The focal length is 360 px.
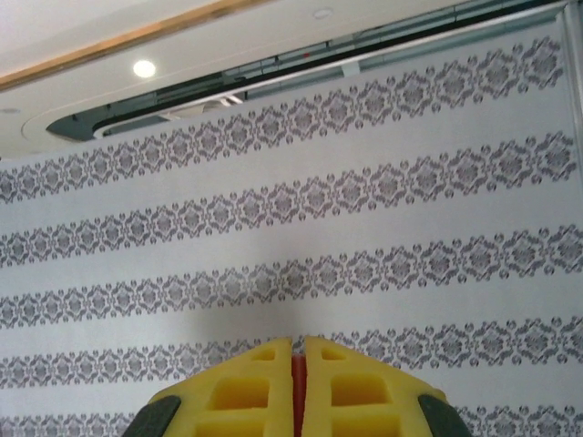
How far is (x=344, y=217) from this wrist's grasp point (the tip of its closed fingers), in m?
0.515

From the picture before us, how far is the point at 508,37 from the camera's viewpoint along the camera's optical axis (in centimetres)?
51.7

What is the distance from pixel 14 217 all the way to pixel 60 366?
0.336 m

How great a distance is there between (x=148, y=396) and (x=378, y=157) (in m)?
0.637

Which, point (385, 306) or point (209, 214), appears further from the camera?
point (209, 214)

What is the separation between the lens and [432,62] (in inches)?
21.49

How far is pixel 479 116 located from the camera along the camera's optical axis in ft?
1.756

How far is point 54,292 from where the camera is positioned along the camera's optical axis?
0.752 metres

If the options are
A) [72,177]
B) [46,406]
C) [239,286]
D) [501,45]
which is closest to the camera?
[501,45]

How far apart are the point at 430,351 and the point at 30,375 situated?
83.6 centimetres

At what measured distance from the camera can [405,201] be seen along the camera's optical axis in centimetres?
57.2

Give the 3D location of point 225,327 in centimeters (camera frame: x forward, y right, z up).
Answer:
(66.5, -12.3, -19.5)

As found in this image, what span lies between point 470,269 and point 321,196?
26.2 cm

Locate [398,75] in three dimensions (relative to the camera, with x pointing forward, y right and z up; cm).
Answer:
(56.0, 16.8, 23.1)

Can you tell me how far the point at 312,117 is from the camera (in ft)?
1.965

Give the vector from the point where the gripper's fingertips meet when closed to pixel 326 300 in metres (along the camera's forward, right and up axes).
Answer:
(0.522, 0.059, -0.099)

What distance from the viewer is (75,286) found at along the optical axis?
2.424 ft

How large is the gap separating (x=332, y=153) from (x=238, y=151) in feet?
0.552

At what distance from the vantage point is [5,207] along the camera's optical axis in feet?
2.513

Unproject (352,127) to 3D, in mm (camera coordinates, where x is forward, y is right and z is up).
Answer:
(584, 100, 154)

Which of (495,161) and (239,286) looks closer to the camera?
(495,161)

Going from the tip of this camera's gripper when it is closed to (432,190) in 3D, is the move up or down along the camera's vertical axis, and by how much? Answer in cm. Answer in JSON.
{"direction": "up", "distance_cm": 8.5}

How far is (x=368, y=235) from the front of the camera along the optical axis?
0.591 metres

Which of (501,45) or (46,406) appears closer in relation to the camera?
(501,45)

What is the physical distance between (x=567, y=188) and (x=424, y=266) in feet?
0.750

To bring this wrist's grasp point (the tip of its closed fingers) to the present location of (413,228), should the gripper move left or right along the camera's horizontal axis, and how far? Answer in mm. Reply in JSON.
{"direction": "right", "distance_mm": 193}

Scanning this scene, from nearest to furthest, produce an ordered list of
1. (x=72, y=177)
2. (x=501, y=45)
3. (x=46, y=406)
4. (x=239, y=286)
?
(x=501, y=45) < (x=239, y=286) < (x=72, y=177) < (x=46, y=406)
